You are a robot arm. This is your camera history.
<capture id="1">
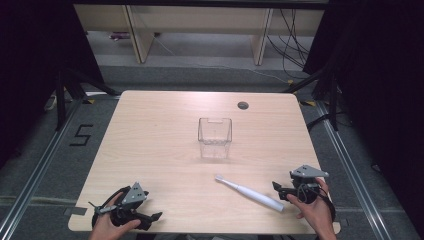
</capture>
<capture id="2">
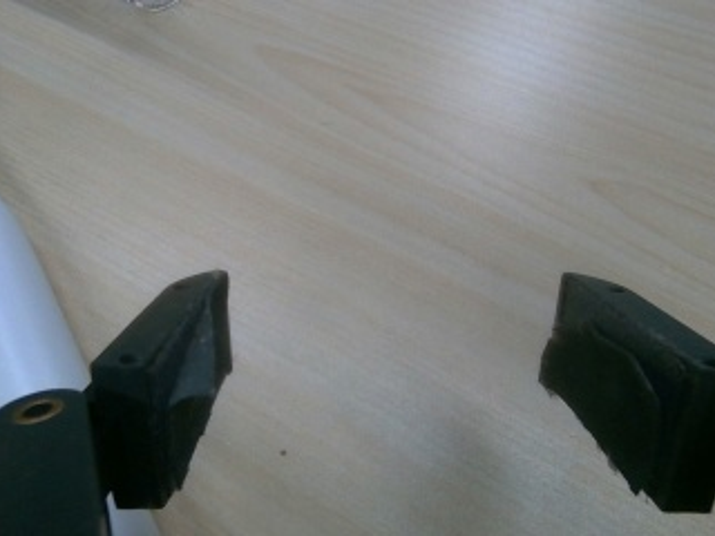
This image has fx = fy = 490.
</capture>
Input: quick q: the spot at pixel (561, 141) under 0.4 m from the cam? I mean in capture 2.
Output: Yes
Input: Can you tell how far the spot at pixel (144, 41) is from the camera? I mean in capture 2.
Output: Approx. 0.207 m
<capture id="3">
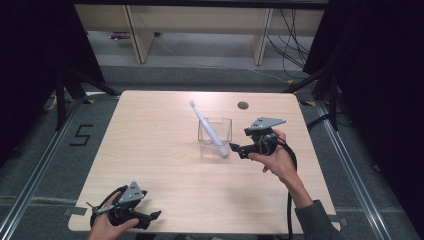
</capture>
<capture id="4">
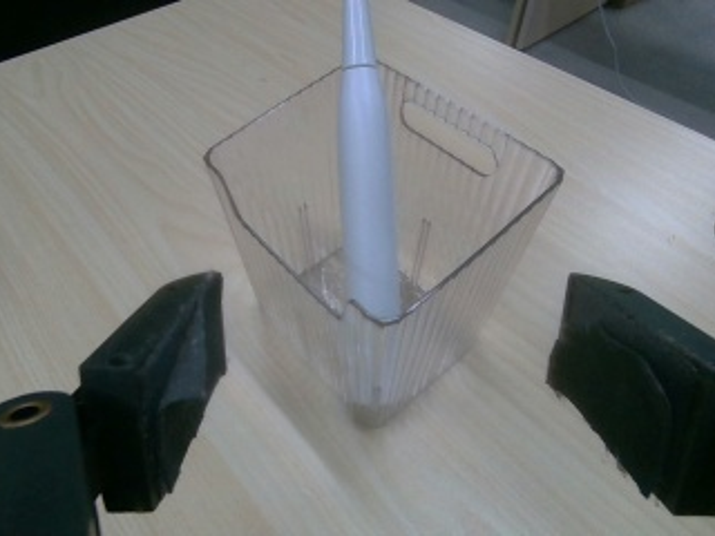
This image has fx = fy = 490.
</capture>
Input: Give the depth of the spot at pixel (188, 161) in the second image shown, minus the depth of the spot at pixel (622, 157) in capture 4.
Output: -0.186 m
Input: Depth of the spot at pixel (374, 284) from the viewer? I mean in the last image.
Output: Approx. 0.208 m
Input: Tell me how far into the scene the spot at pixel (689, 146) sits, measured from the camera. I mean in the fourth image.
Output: Approx. 0.370 m
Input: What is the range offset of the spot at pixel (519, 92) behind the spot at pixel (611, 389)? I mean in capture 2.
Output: Approx. 0.122 m
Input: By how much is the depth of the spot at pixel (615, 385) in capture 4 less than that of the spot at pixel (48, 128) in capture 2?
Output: 0.097 m
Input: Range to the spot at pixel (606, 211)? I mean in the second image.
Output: Approx. 0.174 m
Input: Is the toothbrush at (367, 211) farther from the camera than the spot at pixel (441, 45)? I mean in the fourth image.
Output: No
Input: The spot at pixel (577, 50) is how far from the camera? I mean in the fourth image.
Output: Approx. 1.528 m
